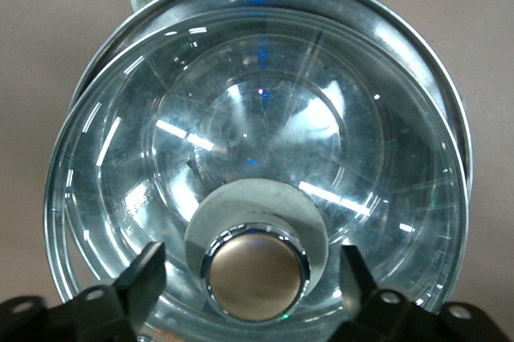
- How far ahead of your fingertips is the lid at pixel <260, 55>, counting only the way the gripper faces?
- 71 mm
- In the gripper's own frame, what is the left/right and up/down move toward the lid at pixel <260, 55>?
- 1 mm to the right, then 114 mm up
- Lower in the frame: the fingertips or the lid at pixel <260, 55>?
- the fingertips
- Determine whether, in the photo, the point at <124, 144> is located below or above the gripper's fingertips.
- above
